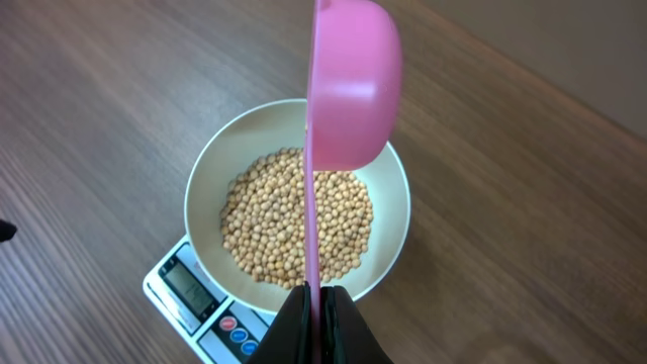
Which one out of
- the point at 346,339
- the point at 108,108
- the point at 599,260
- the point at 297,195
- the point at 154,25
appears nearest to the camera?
the point at 346,339

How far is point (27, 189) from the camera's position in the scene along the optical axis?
0.354 metres

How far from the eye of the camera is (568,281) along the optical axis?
31.9cm

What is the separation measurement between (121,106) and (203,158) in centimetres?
21.1

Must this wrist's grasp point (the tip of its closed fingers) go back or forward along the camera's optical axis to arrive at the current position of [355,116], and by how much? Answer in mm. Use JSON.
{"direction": "forward", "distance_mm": 20}

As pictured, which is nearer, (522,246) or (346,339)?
(346,339)

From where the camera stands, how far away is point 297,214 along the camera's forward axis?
286 millimetres

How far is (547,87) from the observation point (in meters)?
0.397

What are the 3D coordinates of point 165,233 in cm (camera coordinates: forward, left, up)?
(33.6, 15.9, -5.3)

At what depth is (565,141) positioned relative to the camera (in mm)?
371

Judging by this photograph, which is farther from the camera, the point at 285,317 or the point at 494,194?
the point at 494,194

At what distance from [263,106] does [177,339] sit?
22.7 centimetres

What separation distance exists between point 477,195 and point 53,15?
58.9cm

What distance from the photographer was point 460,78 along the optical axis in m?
0.402

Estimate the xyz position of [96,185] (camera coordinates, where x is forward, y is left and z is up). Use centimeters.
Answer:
(35.5, 24.4, -0.4)

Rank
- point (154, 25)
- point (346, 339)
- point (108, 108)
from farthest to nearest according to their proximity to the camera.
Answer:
point (154, 25)
point (108, 108)
point (346, 339)

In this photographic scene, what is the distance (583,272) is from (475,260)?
107 millimetres

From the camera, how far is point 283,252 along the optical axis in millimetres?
274

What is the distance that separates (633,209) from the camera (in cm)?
34.3

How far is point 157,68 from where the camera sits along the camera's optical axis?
0.409 meters

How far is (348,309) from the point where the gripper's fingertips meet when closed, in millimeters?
20

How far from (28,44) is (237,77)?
0.924 feet

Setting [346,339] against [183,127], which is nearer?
[346,339]

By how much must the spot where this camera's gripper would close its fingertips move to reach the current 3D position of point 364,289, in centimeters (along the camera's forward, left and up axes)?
(12.6, -3.0, -3.8)

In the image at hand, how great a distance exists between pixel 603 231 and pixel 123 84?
1.854 ft

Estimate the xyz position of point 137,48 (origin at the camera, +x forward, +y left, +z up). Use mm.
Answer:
(420, 235, 173)

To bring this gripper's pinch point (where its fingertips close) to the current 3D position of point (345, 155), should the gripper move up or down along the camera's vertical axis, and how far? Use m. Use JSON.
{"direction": "up", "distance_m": 0.045}
